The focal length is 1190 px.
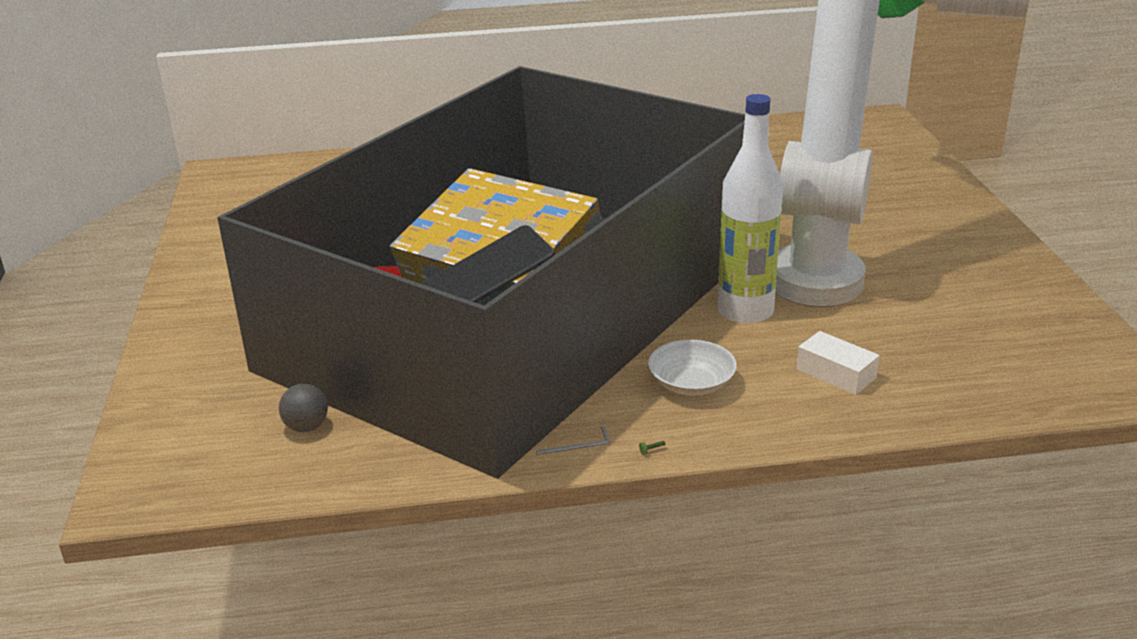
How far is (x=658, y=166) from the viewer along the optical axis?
5.711 feet

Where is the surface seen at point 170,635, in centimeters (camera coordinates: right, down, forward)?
(-77.8, 61.8, 231.4)

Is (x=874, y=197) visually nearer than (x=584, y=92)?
No

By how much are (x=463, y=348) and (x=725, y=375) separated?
1.205ft

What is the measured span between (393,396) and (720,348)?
0.41 metres

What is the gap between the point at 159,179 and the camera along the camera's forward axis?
4133 mm

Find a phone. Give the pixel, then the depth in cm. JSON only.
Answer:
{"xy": [494, 265], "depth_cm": 136.7}

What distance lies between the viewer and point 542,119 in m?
1.83

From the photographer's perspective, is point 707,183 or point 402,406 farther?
point 707,183

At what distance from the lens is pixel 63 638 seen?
2.31 meters

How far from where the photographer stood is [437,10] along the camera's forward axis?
5696mm

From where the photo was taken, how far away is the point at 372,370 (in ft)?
4.45

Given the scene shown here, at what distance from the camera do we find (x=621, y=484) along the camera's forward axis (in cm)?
131.0

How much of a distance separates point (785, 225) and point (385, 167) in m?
0.62

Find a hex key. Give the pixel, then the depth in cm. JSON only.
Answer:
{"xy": [578, 445], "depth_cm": 135.6}

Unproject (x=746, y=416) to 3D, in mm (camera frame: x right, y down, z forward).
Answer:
(211, 115, 1402)

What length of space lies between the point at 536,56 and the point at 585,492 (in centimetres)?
101.1

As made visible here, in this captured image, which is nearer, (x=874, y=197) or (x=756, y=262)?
(x=756, y=262)

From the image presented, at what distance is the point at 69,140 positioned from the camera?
3724 mm
